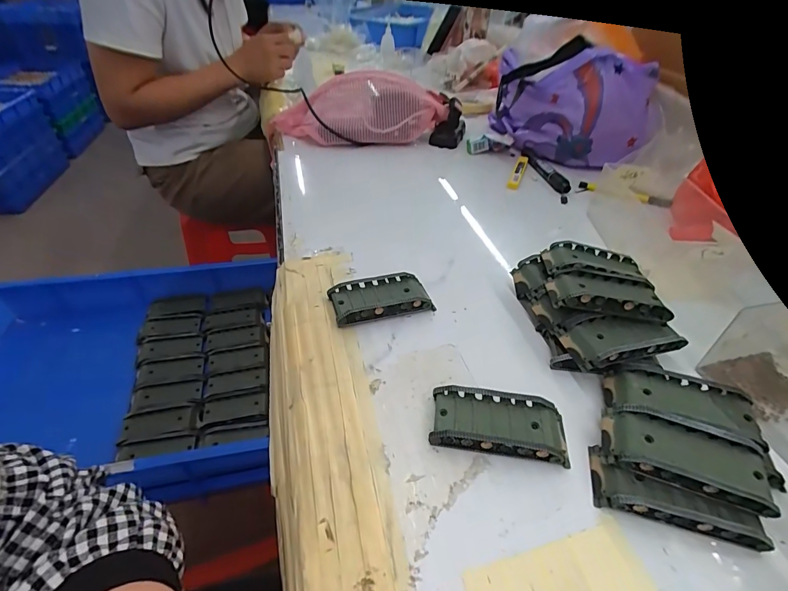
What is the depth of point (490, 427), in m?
0.279
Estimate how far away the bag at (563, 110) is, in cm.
61.8
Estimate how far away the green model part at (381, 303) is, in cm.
38.3
